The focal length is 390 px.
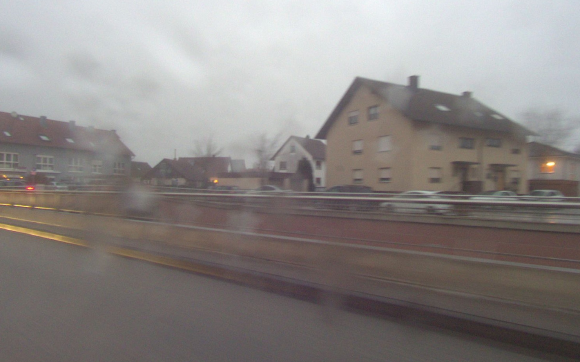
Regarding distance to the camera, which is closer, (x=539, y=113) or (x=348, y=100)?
(x=539, y=113)

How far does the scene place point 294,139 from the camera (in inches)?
2619

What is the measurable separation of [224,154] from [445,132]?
60.6 feet

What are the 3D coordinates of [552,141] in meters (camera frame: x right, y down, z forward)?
(9.17, -1.35, 14.21)

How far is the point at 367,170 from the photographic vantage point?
35.6 m

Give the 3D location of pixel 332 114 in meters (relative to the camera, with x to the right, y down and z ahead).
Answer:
(4.15, -6.44, 39.13)

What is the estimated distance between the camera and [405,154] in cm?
3185

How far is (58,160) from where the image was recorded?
5281 cm

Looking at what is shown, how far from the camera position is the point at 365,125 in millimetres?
36010

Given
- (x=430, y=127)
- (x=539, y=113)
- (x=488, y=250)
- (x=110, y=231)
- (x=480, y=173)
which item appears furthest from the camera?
(x=480, y=173)

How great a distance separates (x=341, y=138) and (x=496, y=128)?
46.0 feet

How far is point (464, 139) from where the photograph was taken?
3460 cm

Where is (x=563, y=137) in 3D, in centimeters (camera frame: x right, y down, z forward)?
(952, -147, 1417)

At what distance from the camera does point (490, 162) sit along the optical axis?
36155mm

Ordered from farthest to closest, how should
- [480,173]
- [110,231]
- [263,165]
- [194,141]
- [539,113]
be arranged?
[480,173] > [194,141] > [263,165] > [539,113] > [110,231]

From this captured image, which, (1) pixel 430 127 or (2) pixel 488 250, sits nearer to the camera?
(2) pixel 488 250

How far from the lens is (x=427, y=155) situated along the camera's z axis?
32065mm

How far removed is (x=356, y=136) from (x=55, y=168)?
4156cm

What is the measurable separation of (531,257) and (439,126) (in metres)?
23.1

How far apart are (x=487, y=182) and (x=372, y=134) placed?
36.5 feet

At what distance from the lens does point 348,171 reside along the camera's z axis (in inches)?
1493

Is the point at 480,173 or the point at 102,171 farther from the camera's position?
the point at 102,171

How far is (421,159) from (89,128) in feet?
179
